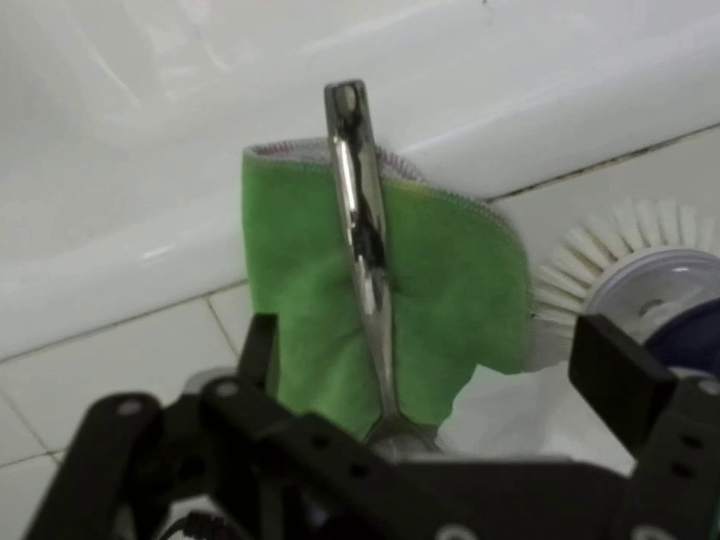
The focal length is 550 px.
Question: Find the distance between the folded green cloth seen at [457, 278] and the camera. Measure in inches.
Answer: 8.4 in

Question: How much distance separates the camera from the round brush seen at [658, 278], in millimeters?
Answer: 186 mm

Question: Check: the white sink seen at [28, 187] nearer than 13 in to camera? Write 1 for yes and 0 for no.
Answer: 1

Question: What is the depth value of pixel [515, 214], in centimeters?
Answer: 21.2 cm

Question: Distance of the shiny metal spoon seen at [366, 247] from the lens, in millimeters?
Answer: 199 mm

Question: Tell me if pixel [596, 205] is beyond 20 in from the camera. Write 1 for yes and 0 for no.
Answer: 0

